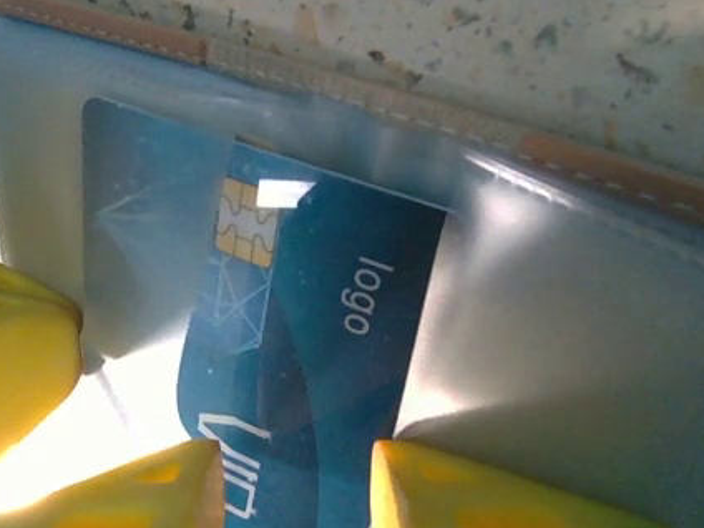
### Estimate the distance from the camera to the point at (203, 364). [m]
0.105 metres

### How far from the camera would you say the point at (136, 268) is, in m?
0.105 metres

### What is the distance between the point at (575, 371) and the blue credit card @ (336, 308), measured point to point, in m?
0.030 metres

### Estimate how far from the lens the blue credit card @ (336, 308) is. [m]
0.088 metres

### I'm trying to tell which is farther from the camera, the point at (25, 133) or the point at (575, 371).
The point at (25, 133)

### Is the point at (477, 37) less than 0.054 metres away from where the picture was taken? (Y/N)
N

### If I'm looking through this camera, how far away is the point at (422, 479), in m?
0.079 metres

